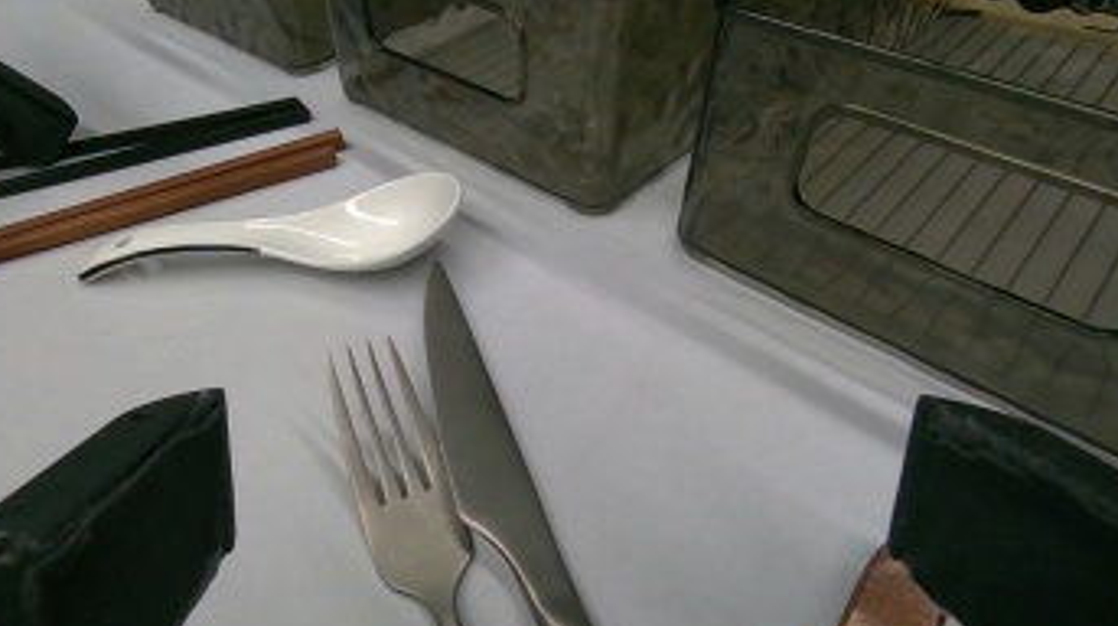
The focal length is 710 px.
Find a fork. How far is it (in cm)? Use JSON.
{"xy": [415, 529], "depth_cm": 16.7}
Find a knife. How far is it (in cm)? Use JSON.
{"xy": [490, 480], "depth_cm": 17.4}
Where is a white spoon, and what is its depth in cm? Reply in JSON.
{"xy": [366, 233], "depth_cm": 23.0}
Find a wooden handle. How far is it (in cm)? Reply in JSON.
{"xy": [894, 617], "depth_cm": 13.7}
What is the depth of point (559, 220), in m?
0.248
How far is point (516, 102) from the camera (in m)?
0.241
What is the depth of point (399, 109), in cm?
29.1
